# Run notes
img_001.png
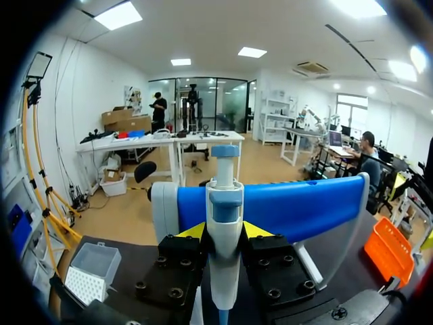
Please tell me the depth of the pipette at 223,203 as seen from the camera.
0.08 metres.
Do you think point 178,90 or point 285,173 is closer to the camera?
Point 285,173.
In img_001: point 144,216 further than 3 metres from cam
No.
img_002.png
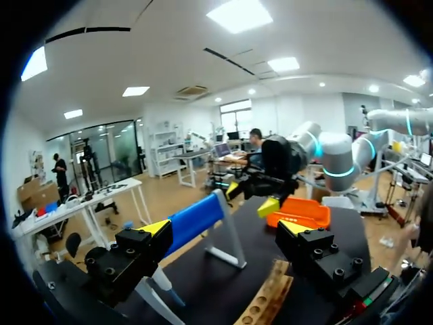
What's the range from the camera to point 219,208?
0.36 metres.
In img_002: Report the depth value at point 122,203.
2.59 metres.
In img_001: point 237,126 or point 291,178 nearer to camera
Point 291,178.
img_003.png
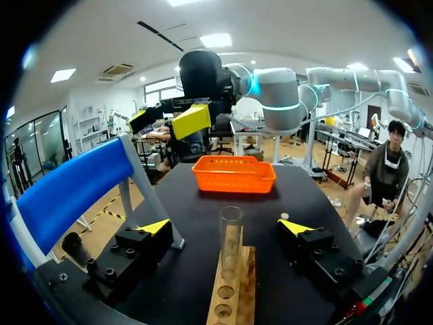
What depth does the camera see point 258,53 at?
2.69 metres.
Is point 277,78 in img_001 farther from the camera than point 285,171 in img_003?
Yes.
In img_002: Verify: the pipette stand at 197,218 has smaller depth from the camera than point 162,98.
Yes.
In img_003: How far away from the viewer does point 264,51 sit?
2.64 metres.
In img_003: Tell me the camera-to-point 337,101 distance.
3.96 metres.
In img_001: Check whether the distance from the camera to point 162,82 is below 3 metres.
No.
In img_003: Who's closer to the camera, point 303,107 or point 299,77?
Point 303,107.
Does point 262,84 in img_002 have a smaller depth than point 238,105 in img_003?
Yes.
